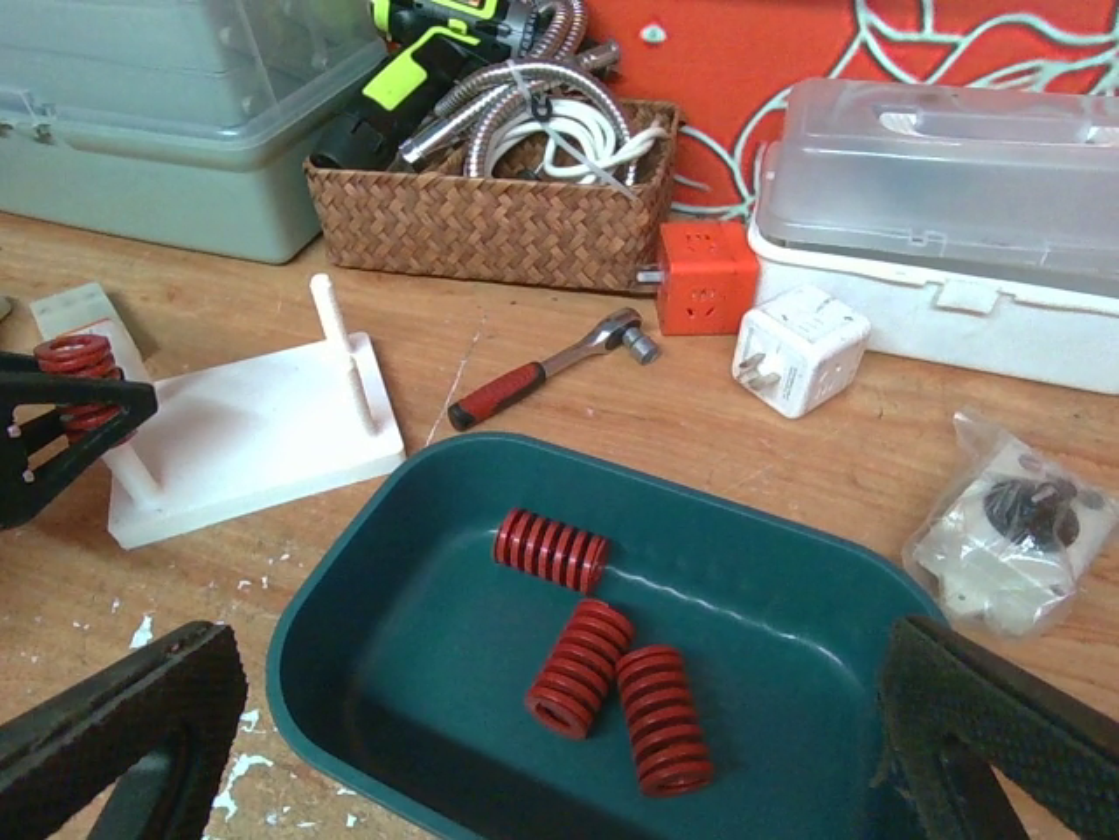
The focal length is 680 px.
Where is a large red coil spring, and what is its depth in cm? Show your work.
Pixel: (549, 550)
Edge pixels: (498, 531), (603, 569)
Size in the image = √((603 - 498)² + (569 - 531)²) = 112 px
True size ≈ 5.4 cm
Depth = focal length · true size / size in the image = 680 · 5.4 / 112 = 32.8 cm
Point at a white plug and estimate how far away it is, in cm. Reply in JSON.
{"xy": [801, 342], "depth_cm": 39.1}
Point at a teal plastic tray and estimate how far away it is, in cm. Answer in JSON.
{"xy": [413, 643], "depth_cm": 31.8}
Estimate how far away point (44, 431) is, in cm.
32.5
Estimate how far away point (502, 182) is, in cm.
46.2
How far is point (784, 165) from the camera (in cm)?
41.6
